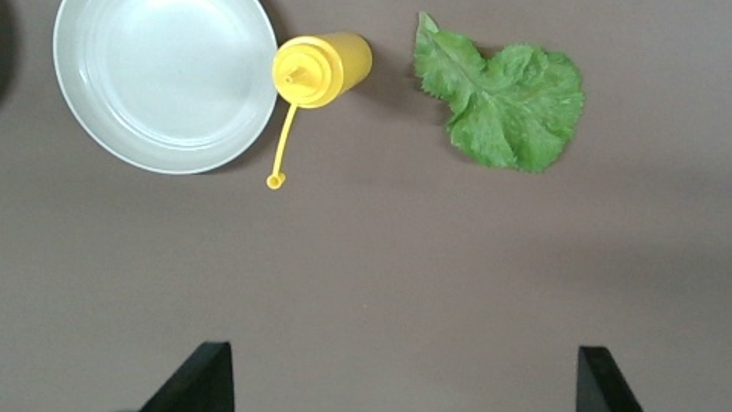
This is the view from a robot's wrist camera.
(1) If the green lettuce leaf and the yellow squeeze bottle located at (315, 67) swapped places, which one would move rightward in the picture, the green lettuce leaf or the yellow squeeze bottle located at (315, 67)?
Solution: The yellow squeeze bottle
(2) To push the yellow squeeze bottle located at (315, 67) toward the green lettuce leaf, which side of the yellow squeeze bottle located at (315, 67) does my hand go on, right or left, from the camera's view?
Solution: Left
